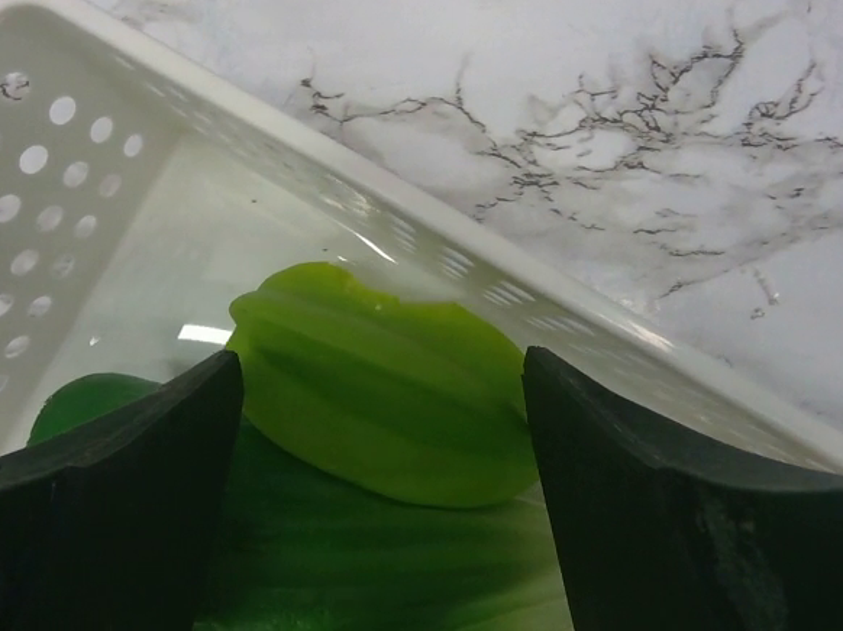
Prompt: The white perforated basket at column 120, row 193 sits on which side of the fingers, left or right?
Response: left

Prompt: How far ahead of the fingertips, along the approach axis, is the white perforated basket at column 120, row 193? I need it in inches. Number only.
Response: 2.5

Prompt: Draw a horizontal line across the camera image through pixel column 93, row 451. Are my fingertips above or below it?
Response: above

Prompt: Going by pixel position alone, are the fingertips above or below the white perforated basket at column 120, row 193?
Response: below

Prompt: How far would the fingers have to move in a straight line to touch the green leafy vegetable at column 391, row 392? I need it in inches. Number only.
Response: 0.5

